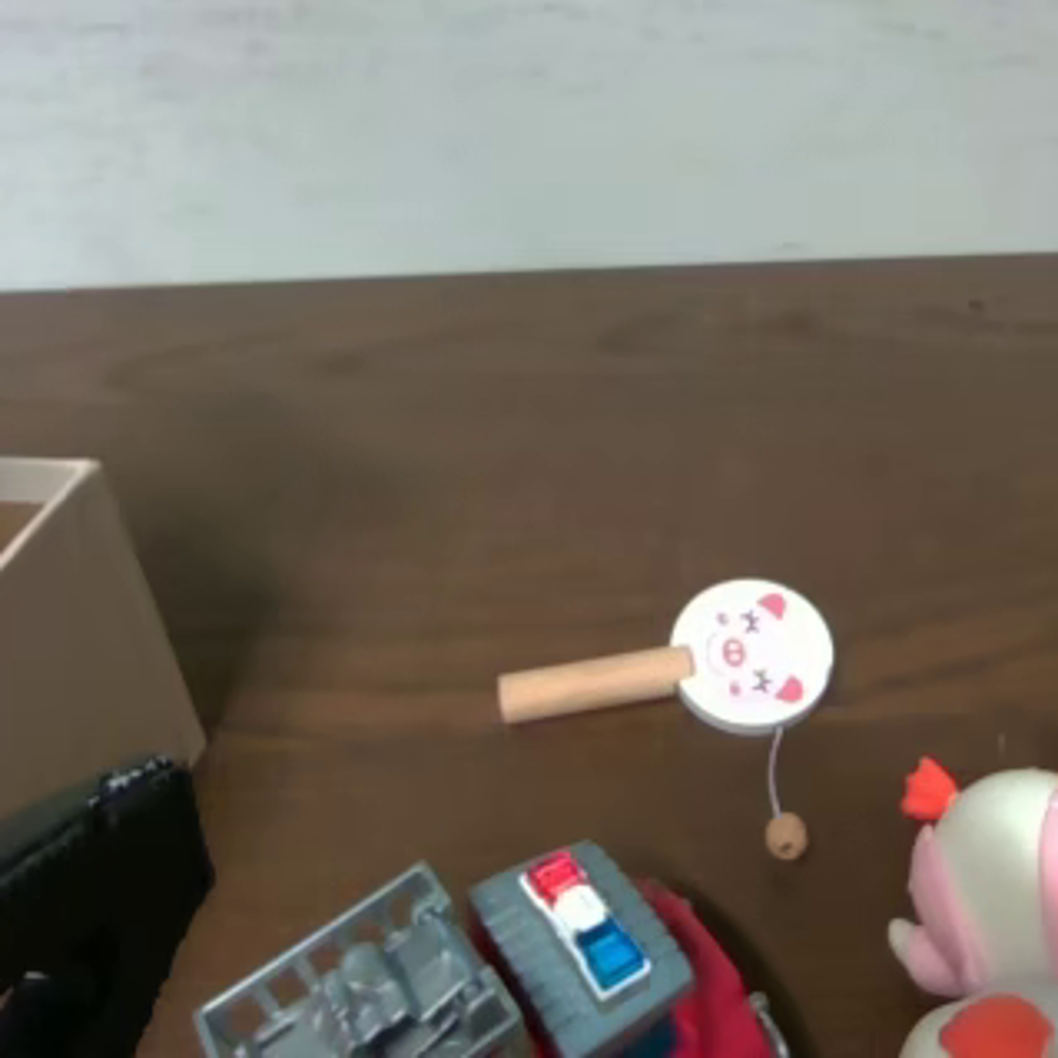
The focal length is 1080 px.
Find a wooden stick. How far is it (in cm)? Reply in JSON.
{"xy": [625, 678], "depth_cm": 32.5}
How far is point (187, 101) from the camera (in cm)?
55.1
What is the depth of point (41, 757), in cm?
24.2
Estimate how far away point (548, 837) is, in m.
0.292
